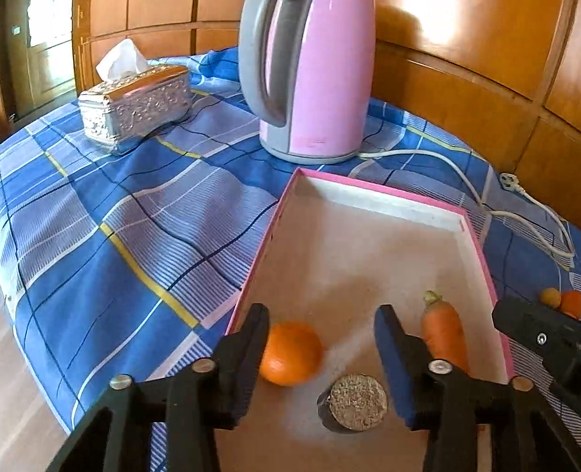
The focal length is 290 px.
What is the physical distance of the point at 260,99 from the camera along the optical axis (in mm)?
261

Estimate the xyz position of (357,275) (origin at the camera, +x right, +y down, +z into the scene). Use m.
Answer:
(0.053, 0.031, 0.223)

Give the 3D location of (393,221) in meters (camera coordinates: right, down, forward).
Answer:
(0.102, -0.014, 0.272)

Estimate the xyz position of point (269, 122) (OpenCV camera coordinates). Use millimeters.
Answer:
(-26, -126, 303)

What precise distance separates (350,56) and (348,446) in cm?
34.3

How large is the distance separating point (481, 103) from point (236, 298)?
0.461m

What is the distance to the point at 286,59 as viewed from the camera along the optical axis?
25.7 centimetres

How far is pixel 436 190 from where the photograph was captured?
0.309 metres

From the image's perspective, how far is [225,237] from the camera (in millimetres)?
242

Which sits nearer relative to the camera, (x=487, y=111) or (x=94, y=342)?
(x=94, y=342)

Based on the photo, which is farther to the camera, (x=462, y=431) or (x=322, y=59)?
(x=322, y=59)

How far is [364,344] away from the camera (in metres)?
0.179

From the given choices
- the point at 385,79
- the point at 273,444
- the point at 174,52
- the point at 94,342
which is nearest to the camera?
the point at 273,444

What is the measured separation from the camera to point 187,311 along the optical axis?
18.3 cm

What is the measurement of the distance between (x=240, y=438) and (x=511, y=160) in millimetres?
534

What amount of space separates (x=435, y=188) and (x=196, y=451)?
0.345 meters

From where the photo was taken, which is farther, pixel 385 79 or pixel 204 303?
pixel 385 79

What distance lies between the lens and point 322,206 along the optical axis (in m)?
0.279

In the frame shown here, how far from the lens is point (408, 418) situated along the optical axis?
0.062m

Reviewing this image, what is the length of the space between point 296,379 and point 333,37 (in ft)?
0.990

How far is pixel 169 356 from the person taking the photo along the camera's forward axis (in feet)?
0.520

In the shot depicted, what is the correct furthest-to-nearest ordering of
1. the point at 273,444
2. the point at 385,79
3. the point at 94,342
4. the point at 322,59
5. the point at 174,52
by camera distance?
the point at 174,52 → the point at 385,79 → the point at 322,59 → the point at 94,342 → the point at 273,444

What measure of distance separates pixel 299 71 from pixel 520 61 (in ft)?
1.176
